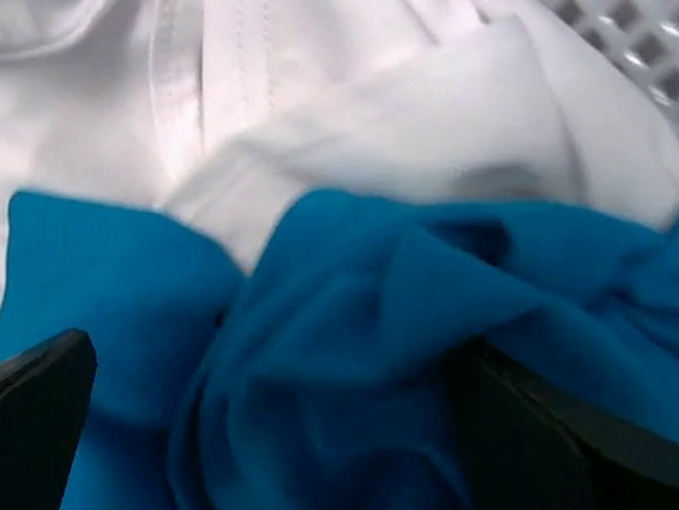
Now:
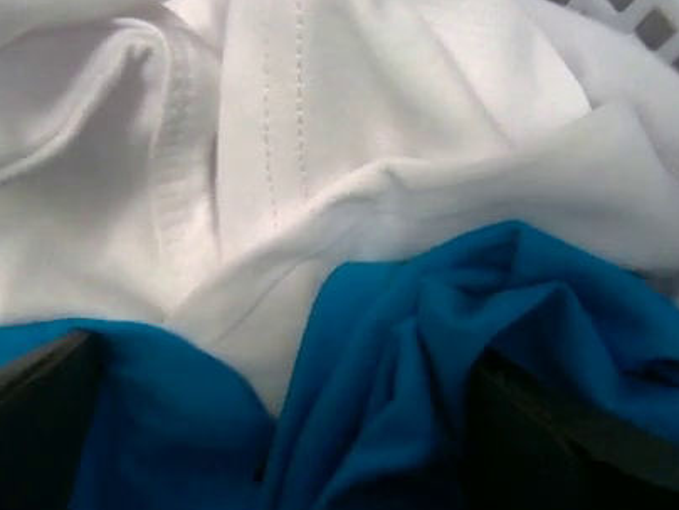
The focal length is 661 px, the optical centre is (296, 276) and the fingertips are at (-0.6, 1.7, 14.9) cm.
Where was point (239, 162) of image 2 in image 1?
[219, 65]
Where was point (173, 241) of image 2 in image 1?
[169, 133]
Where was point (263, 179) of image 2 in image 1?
[237, 79]
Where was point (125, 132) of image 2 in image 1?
[127, 35]
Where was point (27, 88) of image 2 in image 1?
out of view
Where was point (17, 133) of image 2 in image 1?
[43, 26]
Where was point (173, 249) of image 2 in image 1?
[169, 139]
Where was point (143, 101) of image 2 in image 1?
[140, 12]
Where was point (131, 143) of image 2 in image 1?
[132, 45]
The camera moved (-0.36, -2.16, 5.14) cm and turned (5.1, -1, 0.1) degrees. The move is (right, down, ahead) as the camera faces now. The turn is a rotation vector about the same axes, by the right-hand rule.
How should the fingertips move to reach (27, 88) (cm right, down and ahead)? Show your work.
In image 1: out of view, so can't triangulate
Estimated depth ≈ 14.2 cm
Right of the camera = (x − centre x) × depth / focal length = (27 − 296) × 14.2 / 661 = -5.8 cm
Down from the camera = (y − centre y) × depth / focal length = (88 − 276) × 14.2 / 661 = -4.0 cm
From the fingertips = (right, down, depth) − fingertips = (-5.8, -4.0, 14.2) − (-0.6, 1.7, 14.9) = (-5.2, -5.7, -0.7) cm
Between the fingers? no
